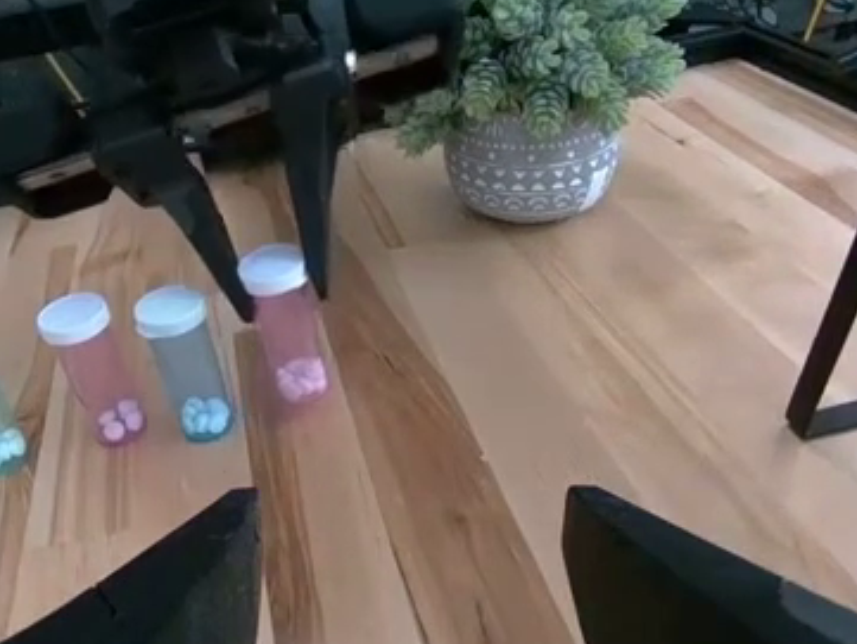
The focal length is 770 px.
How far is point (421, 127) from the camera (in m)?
0.39
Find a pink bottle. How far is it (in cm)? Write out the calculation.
Pixel: (286, 348)
Edge pixels: (265, 244), (310, 400)
Size in the image = √((310 − 265)² + (400 − 244)²) = 162 px
Actual size ≈ 6.7 cm
Distance from the camera = focal length × actual size / size in the image = 770 × 6.7 / 162 = 31.8 cm
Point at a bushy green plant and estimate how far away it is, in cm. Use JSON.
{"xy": [542, 43], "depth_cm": 33.9}
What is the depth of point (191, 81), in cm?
27.1
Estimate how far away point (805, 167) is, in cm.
43.6
